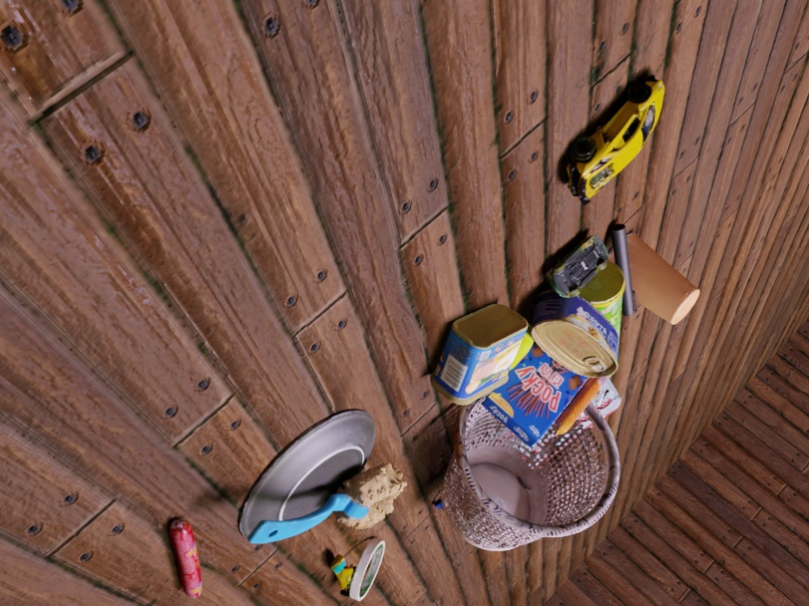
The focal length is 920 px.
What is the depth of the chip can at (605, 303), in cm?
124.3
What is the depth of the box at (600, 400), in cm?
137.1
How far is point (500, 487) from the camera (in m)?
1.355
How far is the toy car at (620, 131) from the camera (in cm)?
95.7
